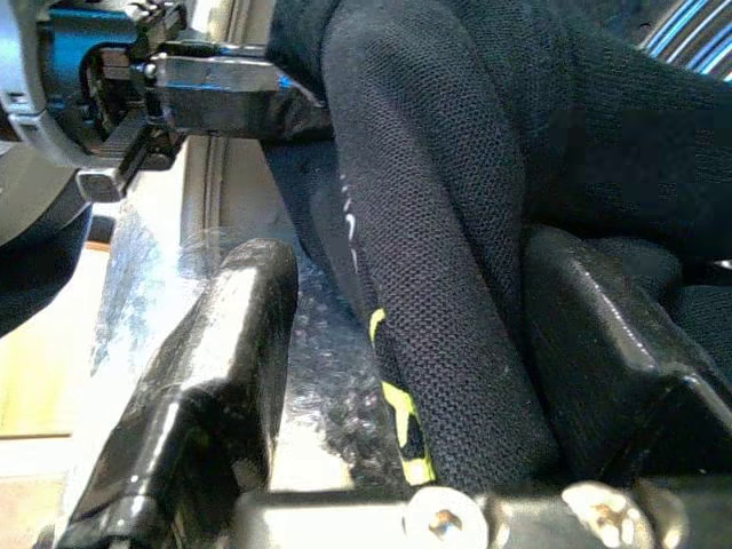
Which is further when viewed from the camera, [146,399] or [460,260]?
[460,260]

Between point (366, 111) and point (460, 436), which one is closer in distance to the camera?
point (460, 436)

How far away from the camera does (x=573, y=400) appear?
7.0 centimetres

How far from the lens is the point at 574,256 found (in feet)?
0.247

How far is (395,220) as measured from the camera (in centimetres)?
8.0

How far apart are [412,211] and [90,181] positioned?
0.109 meters

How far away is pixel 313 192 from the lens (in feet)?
0.558

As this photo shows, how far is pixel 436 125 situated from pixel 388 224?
2.1cm

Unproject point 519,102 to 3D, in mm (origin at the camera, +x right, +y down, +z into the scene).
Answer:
(31, -34, 94)

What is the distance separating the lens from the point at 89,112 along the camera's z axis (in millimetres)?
141

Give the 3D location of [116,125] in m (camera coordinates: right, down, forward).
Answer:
(-0.083, -0.048, 0.152)

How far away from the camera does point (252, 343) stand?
0.199 ft

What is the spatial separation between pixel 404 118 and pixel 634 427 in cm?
6.1

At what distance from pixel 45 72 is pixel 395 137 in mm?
115

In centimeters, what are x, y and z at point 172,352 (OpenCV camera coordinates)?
(-2.6, 1.1, 6.1)

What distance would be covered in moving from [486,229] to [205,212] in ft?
0.624

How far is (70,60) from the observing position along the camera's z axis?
13.2cm

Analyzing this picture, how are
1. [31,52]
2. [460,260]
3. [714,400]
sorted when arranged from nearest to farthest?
[714,400]
[460,260]
[31,52]

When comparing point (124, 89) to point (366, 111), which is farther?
point (124, 89)

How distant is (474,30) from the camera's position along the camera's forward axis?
95mm

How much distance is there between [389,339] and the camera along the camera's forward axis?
7.2 cm

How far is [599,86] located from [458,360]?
0.068m

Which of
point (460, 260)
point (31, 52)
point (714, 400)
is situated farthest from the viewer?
point (31, 52)
